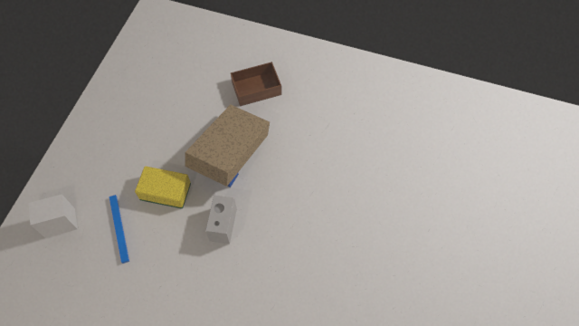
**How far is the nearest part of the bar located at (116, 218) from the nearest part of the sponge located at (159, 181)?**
around 0.04 m

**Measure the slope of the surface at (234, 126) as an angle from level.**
around 18°

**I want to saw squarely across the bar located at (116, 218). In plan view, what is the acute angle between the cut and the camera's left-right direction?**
around 18°

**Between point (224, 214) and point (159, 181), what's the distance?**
around 0.15 m

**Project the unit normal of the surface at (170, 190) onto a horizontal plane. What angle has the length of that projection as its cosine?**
around 90°

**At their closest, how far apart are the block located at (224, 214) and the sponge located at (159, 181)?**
around 0.06 m

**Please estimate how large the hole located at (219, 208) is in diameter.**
around 0.02 m

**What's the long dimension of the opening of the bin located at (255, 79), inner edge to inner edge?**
around 0.09 m

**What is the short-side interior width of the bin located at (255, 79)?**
around 0.06 m

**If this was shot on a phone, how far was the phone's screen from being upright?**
around 62°

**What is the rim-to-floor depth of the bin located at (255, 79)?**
around 0.03 m

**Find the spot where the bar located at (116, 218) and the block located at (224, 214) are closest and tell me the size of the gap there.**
around 0.15 m

